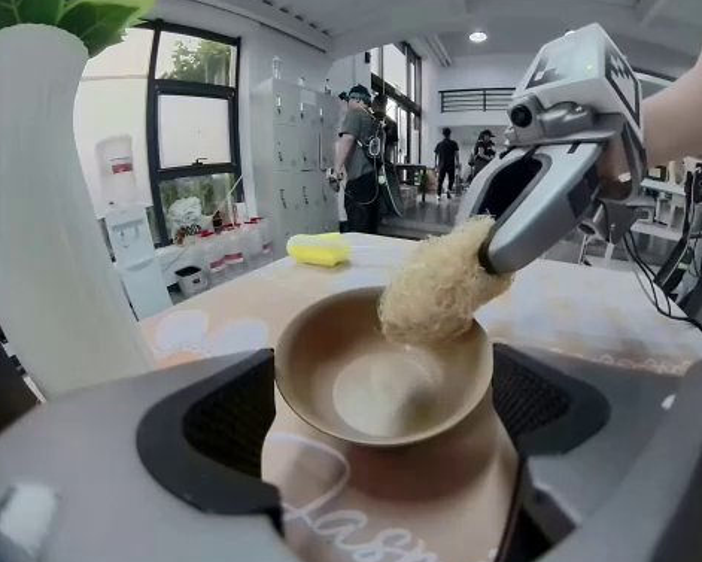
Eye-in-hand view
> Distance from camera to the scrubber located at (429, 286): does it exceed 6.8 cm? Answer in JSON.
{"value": true}
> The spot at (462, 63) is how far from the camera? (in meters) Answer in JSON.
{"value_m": 4.518}
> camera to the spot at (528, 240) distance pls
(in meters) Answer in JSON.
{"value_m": 0.095}
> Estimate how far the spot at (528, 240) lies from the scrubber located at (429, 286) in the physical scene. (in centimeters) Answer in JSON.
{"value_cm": 6.0}
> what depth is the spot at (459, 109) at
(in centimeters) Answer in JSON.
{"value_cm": 535.9}
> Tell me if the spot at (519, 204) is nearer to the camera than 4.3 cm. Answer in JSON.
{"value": false}
